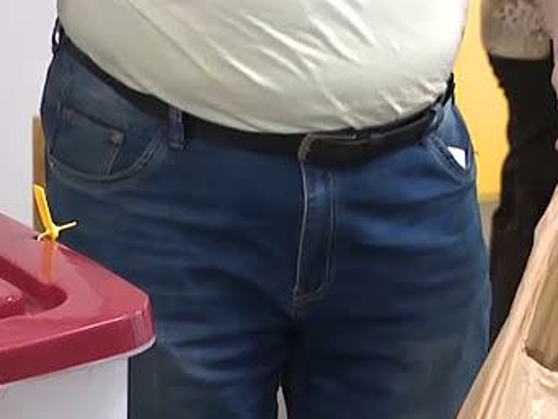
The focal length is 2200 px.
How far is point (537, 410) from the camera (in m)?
2.162
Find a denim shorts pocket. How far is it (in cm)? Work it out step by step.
Location: (95, 127)
Endpoints: (48, 82), (144, 173)
Size in pixels = sqrt((144 - 48)**2 + (173 - 82)**2) = 132 px
True size ~ 13.5 cm
Distance from the camera = focal length * true size / size in pixels = 2200 * 13.5 / 132 = 225.0 cm
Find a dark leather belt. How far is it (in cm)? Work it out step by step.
Location: (286, 142)
Endpoints: (57, 44), (416, 142)
Size in pixels = sqrt((416 - 57)**2 + (142 - 44)**2) = 372 px
True size ~ 37.0 cm
Distance from the camera = focal length * true size / size in pixels = 2200 * 37.0 / 372 = 218.8 cm
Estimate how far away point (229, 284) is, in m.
2.250
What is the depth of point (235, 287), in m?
2.250
